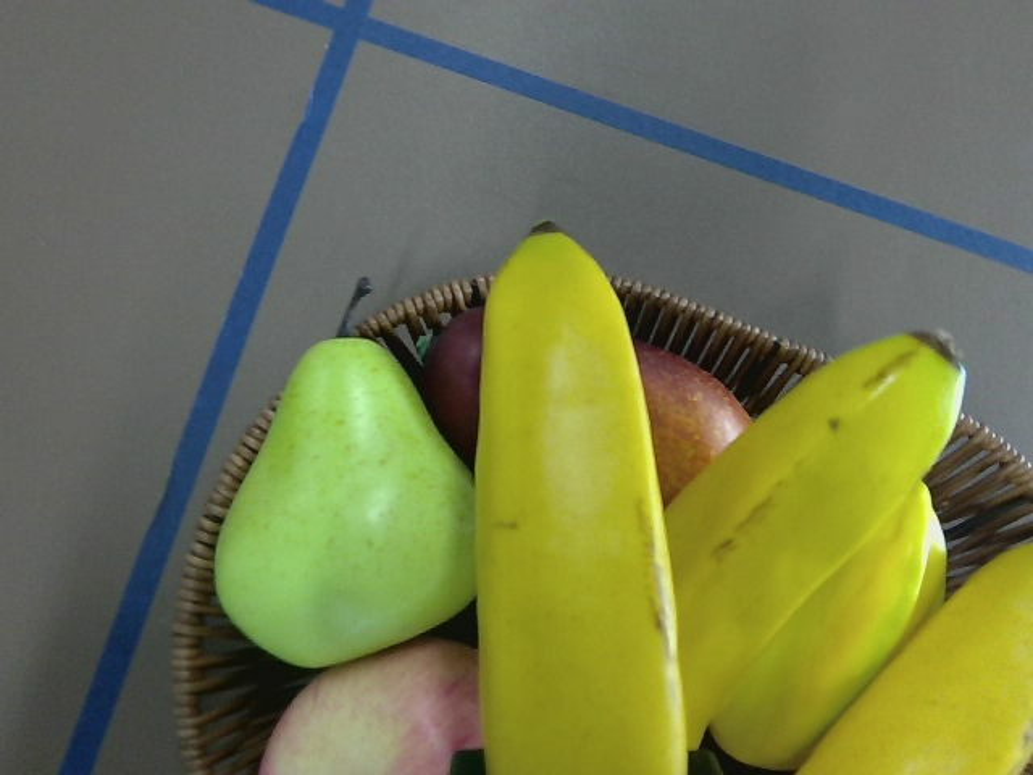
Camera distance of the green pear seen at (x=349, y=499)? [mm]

182 millimeters

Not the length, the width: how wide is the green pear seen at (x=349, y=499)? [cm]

6.9 centimeters

